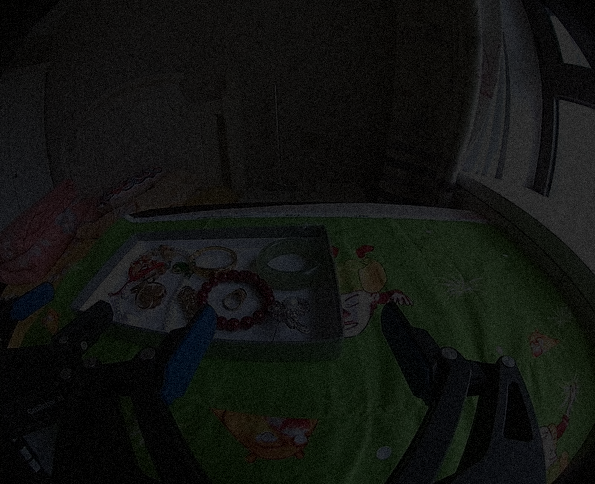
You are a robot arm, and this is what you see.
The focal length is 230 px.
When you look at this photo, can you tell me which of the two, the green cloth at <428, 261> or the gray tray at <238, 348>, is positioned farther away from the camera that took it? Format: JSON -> {"answer": "green cloth"}
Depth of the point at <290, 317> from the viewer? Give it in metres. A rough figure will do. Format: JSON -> {"answer_m": 0.18}
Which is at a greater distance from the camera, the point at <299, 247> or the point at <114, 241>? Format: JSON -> {"answer": "point at <114, 241>"}
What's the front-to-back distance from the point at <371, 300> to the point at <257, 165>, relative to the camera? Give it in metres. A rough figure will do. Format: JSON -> {"answer_m": 0.81}
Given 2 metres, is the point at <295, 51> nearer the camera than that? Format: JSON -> {"answer": true}
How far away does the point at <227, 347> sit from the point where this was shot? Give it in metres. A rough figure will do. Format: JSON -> {"answer_m": 0.15}
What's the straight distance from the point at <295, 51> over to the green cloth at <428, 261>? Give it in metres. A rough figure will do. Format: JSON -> {"answer_m": 1.02}
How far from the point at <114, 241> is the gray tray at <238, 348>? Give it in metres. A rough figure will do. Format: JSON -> {"answer_m": 0.36}
